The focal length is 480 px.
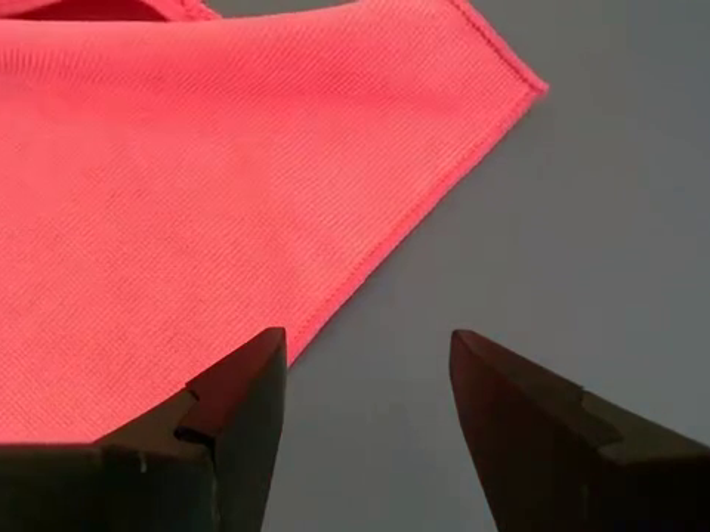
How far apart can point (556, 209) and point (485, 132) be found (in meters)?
0.042

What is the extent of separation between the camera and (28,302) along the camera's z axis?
6.42 inches

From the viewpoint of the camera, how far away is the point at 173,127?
0.611ft

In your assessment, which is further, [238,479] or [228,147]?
[228,147]

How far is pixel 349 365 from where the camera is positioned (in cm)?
17.5

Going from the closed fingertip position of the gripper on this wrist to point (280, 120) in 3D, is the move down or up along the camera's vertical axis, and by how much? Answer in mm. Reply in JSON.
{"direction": "up", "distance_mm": 77}

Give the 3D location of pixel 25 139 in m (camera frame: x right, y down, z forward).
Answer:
(-0.131, -0.050, 0.179)

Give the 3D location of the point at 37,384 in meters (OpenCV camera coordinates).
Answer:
(-0.110, 0.041, 0.157)

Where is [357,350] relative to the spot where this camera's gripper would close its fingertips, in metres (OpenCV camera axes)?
(-0.003, 0.012, 0.067)

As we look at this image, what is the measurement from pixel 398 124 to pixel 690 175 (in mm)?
119

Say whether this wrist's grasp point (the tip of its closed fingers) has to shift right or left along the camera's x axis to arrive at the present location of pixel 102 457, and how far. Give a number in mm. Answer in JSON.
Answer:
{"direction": "left", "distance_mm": 23}

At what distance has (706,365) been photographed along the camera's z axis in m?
0.185

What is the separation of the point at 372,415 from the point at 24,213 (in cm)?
15.0

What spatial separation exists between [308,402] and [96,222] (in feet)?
0.338

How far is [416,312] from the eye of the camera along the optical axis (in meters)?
0.182

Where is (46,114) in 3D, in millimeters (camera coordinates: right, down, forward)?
(-124, -61, 183)

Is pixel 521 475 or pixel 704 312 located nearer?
pixel 521 475

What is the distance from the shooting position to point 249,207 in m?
0.178

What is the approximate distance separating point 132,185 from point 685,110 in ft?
0.744

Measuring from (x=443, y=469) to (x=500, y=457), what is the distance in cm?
9.5

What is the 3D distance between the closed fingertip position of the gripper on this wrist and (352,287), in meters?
0.067

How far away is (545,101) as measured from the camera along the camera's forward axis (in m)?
0.204

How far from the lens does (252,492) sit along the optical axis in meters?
0.077

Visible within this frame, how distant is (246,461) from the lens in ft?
0.236
